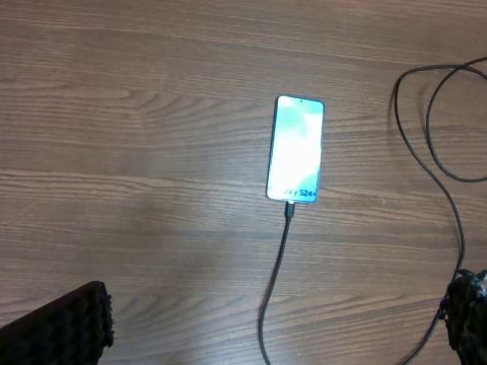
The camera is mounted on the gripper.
1. how much further does the gripper need to advance to be level with the phone
381 mm more.
2. Tell me which way, left or right, the TCP should go for the phone.
Right, I think.
